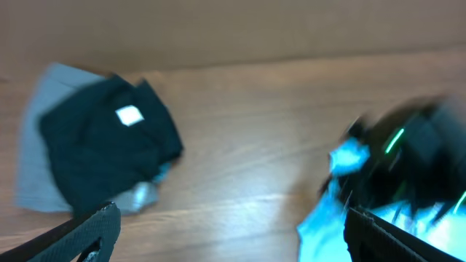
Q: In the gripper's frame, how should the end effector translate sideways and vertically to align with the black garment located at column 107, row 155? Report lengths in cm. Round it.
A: Shift 22 cm left and 14 cm down.
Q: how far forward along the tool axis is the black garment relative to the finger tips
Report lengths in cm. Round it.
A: 27 cm from the fingertips.
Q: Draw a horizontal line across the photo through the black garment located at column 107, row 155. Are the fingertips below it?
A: Yes.
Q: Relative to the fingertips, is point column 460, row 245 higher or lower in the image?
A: Point column 460, row 245 is lower in the image.
